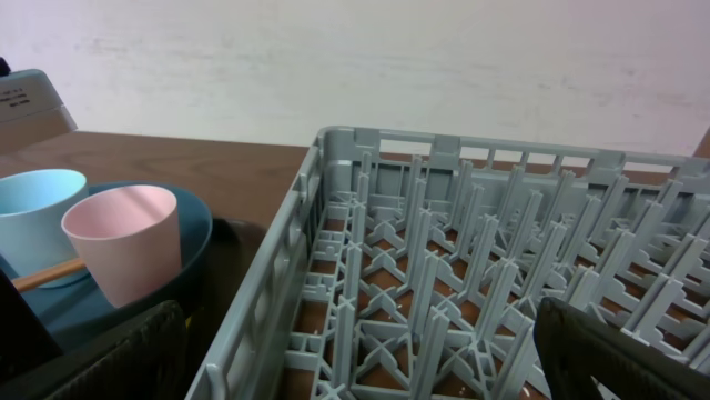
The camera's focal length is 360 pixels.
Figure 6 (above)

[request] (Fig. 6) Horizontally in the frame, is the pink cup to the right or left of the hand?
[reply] left
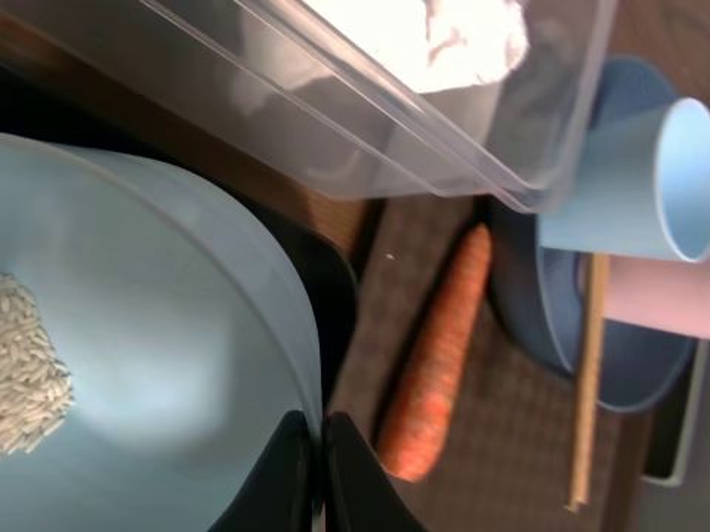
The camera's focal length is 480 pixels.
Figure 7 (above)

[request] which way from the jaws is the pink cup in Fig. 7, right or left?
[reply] right
